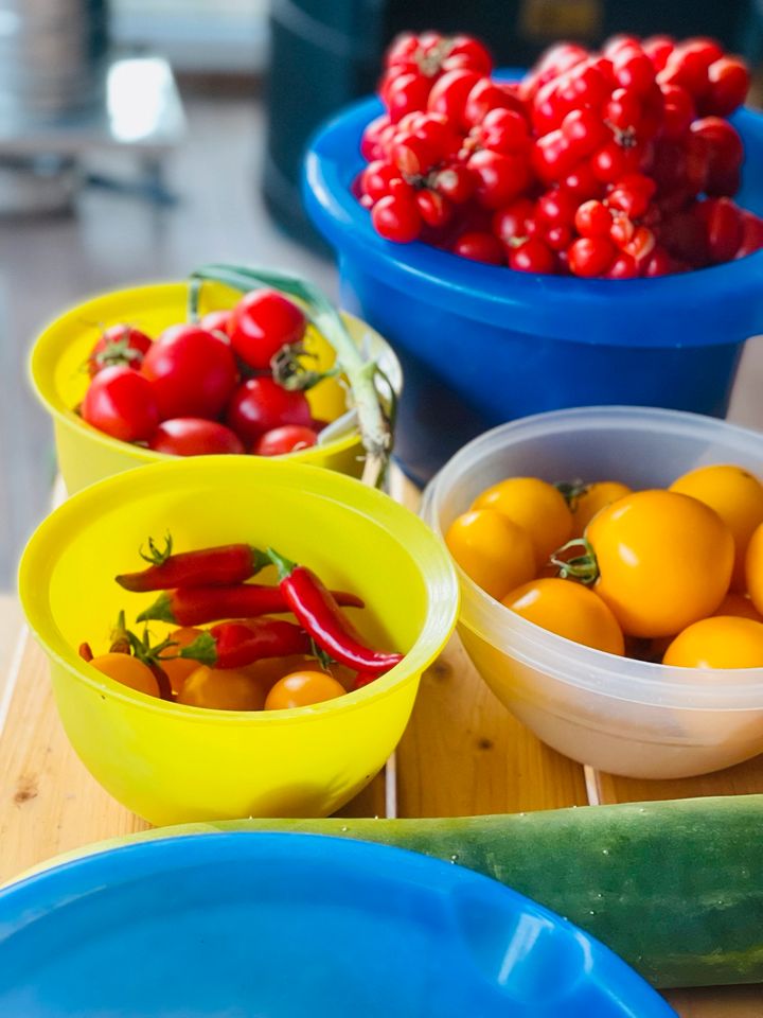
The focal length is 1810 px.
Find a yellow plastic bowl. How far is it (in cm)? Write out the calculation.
Position in the image: (210, 739)
Edges: (41, 644), (455, 618)
Size in the image = √((455 − 41)² + (644 − 618)²) = 415 px
Real size ≈ 15.1 cm
Distance = focal length × real size / size in the image = 1810 × 15.1 / 415 = 65.9 cm
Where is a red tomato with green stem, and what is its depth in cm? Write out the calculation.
Position in the image: (191, 372)
Edges: (167, 329), (213, 417)
Size in the image = √((213 − 167)² + (417 − 329)²) = 99 px
Real size ≈ 4.3 cm
Distance = focal length × real size / size in the image = 1810 × 4.3 / 99 = 78.6 cm
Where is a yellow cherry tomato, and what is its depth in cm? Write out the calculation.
Position in the image: (660, 560)
Edges: (626, 496), (694, 621)
Size in the image = √((694 − 626)² + (621 − 496)²) = 142 px
Real size ≈ 5.5 cm
Distance = focal length × real size / size in the image = 1810 × 5.5 / 142 = 70.1 cm
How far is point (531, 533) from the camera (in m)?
0.733
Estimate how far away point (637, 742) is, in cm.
68.4
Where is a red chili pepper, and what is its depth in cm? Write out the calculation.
Position in the image: (225, 604)
Edges: (138, 617), (358, 598)
Size in the image = √((358 − 138)² + (617 − 598)²) = 221 px
Real size ≈ 8.5 cm
Distance = focal length × real size / size in the image = 1810 × 8.5 / 221 = 69.6 cm
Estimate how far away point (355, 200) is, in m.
0.841
